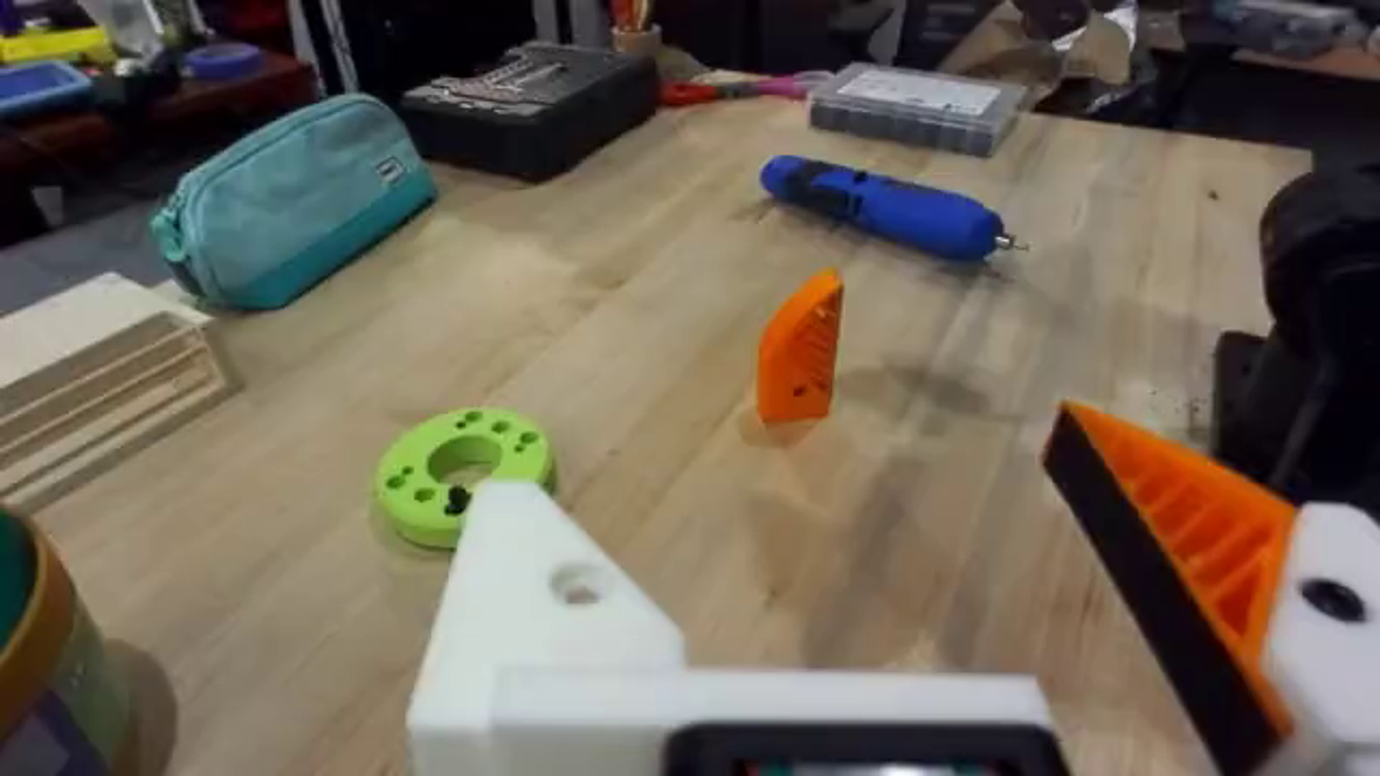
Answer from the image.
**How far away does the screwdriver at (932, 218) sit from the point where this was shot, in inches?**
22.8 inches.

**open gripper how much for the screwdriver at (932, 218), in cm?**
4.5 centimetres.

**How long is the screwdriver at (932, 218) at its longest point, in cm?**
21.5 centimetres.

